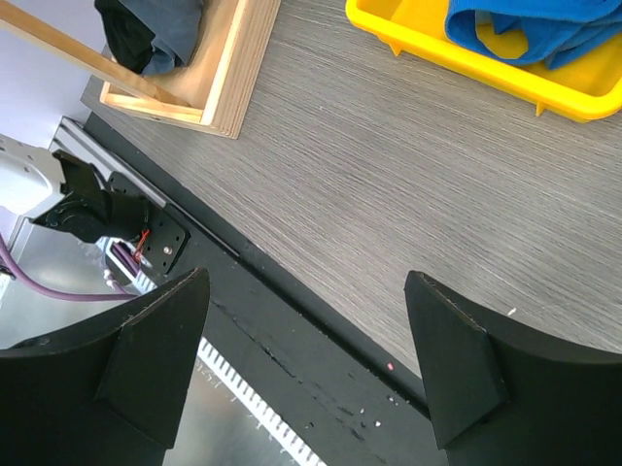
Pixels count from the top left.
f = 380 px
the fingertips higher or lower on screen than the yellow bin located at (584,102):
Lower
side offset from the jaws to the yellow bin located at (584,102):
18.8 centimetres right
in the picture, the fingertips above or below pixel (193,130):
Below
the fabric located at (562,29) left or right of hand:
Right
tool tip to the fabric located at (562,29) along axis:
21.7 centimetres
